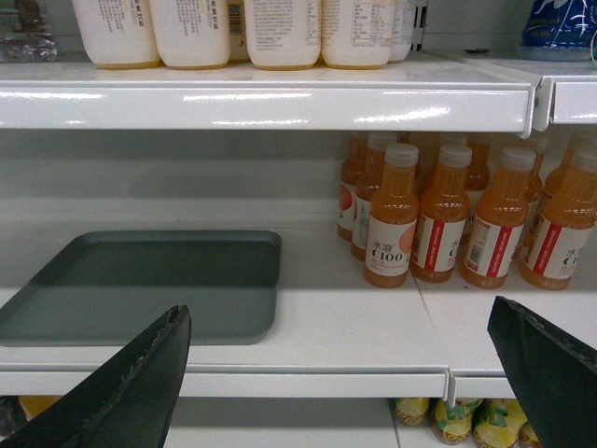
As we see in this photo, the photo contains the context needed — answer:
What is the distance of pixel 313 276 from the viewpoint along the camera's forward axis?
54.9 cm

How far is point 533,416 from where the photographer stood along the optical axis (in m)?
0.086

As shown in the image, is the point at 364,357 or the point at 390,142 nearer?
the point at 364,357

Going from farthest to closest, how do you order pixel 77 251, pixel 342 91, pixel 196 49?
pixel 77 251
pixel 196 49
pixel 342 91

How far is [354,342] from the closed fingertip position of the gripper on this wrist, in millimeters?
357

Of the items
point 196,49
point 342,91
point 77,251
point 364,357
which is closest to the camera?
point 342,91

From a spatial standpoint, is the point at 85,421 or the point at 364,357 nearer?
the point at 85,421

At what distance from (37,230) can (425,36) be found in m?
0.735

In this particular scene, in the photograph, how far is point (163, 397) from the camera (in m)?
0.084

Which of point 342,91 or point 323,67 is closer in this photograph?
point 342,91

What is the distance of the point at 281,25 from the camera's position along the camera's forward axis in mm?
295

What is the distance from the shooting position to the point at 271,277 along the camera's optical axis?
1.766ft

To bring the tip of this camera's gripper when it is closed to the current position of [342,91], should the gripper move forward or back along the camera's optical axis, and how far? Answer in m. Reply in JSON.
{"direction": "forward", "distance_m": 0.157}

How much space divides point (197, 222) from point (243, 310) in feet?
0.866

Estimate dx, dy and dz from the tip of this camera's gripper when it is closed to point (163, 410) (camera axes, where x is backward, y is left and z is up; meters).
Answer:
(0.016, 0.041, -0.018)

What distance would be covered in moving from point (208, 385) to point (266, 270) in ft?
0.638

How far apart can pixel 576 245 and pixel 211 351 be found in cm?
48.1

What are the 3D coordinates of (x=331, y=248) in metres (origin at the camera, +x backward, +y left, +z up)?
(-0.612, -0.044, -0.029)

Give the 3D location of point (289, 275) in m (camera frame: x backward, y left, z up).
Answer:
(-0.550, 0.022, -0.066)

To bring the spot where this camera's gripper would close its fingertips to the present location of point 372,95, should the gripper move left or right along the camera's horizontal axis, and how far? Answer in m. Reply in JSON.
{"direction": "right", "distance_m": 0.038}

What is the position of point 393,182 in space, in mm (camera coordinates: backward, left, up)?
(-470, -111, 61)

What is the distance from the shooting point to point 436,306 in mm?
498

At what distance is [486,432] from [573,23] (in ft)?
1.805

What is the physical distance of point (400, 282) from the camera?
1.724 feet

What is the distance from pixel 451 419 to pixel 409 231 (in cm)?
33.1

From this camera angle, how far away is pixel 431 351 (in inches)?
16.87

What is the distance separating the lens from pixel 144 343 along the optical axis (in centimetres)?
8.1
